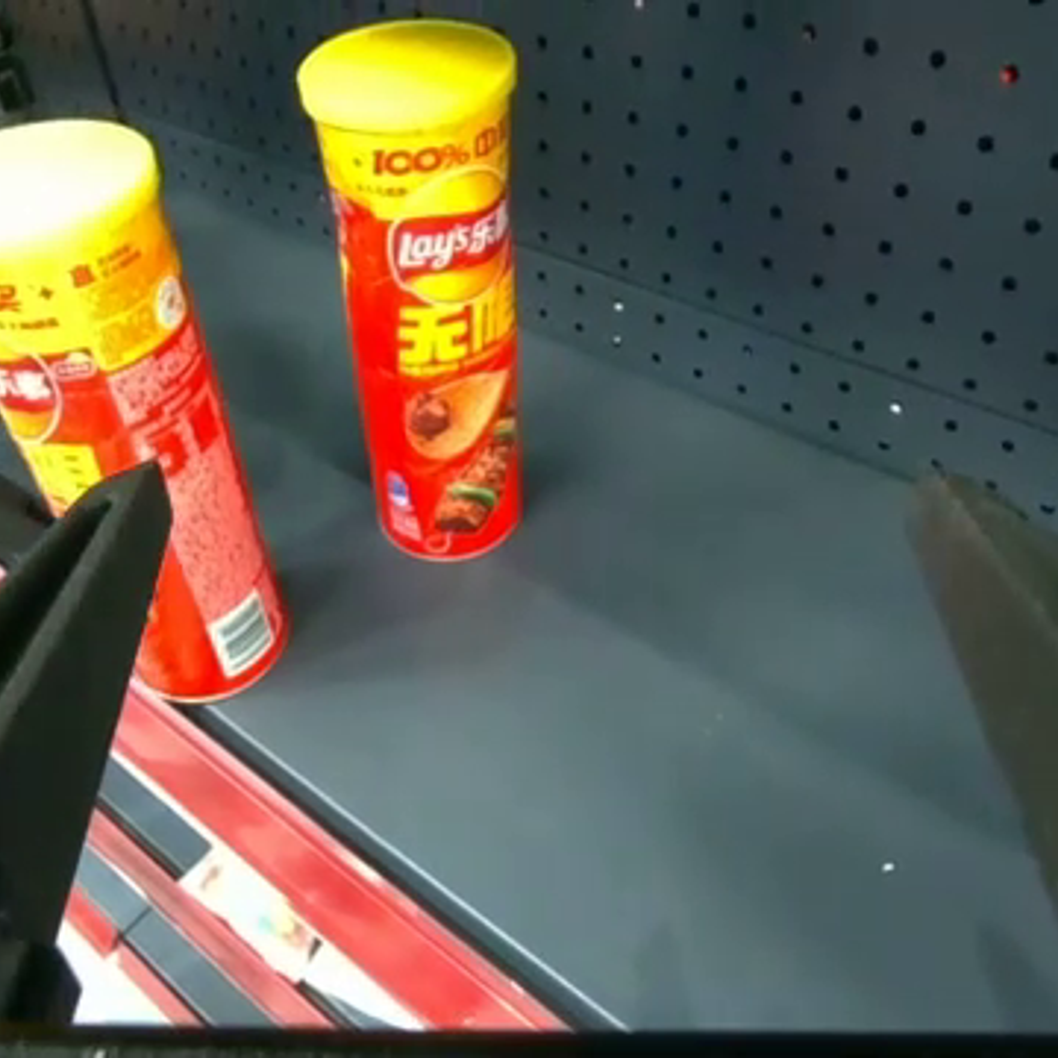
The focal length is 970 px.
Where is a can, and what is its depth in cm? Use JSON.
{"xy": [24, 210], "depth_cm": 22.6}
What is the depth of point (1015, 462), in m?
0.426
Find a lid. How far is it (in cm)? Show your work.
Location: (401, 74)
Endpoints: (298, 76), (512, 76)
Apparent span = 512 - 298 = 214 px
Physical span ≈ 6.8 cm
Distance = focal length · physical span / apparent span = 970 · 6.8 / 214 = 30.8 cm
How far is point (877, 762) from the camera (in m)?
0.358
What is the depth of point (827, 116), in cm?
38.7
